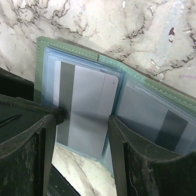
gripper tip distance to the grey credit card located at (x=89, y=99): 1.7 cm
